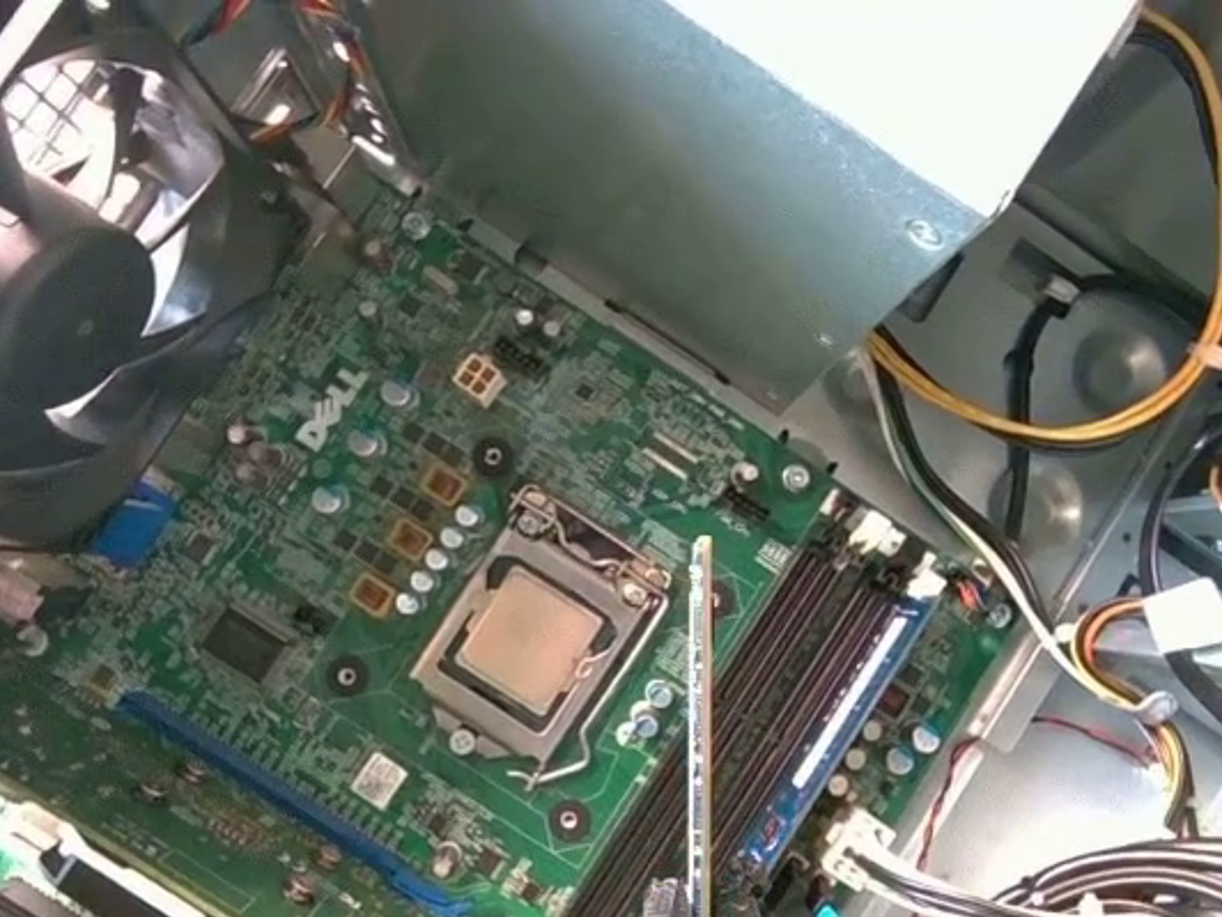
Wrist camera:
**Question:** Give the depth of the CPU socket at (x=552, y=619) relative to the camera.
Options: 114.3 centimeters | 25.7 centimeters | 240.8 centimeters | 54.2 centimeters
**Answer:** 25.7 centimeters

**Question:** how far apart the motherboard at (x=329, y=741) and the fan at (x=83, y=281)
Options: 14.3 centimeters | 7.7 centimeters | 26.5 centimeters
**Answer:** 14.3 centimeters

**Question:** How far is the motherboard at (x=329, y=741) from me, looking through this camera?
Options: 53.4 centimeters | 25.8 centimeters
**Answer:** 25.8 centimeters

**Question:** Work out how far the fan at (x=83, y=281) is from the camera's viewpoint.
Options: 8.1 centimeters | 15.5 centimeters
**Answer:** 15.5 centimeters

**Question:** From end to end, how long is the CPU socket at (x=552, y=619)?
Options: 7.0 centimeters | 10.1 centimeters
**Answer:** 7.0 centimeters

